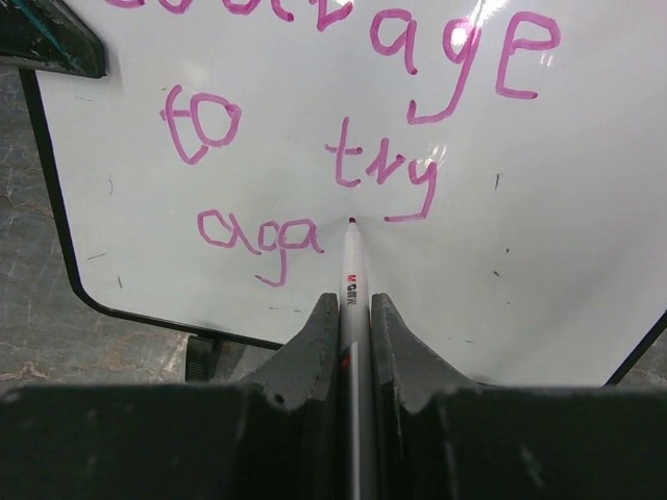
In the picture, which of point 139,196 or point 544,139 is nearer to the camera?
point 544,139

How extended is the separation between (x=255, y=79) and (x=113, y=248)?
11.4cm

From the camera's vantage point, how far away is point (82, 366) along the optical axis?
26.7cm

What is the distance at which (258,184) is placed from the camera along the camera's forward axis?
0.636ft

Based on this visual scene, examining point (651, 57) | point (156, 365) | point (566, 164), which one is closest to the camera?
point (651, 57)

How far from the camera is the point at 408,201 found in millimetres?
188

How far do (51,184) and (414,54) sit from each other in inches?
6.59

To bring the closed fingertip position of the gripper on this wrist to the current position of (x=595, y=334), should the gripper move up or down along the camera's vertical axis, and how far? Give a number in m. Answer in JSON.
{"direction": "down", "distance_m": 0.025}

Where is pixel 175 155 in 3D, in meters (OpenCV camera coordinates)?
(-0.066, -0.039, 0.192)

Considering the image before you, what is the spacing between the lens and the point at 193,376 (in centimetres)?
24.8

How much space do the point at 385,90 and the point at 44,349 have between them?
0.24 metres

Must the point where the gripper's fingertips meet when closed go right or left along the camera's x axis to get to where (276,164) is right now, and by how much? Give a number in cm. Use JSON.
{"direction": "left", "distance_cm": 3.2}

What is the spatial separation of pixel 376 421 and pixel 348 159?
115 millimetres

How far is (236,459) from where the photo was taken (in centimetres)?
3.6

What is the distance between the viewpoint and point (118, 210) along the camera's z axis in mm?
212

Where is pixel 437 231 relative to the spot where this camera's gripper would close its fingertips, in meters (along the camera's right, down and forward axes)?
(0.037, -0.026, 0.045)

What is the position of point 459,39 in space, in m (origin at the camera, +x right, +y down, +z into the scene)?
(0.043, -0.072, 0.151)

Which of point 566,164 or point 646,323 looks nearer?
point 566,164

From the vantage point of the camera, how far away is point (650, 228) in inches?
7.06

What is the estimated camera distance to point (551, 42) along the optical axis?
0.482 feet

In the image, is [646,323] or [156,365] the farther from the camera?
[156,365]

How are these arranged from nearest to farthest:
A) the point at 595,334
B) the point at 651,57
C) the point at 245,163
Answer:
1. the point at 651,57
2. the point at 245,163
3. the point at 595,334

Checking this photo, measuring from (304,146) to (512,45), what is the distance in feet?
0.28

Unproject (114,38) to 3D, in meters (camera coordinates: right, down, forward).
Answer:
(-0.080, -0.077, 0.169)

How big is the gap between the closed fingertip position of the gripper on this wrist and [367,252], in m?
0.06

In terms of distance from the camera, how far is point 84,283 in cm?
24.1

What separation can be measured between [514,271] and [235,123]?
137 mm
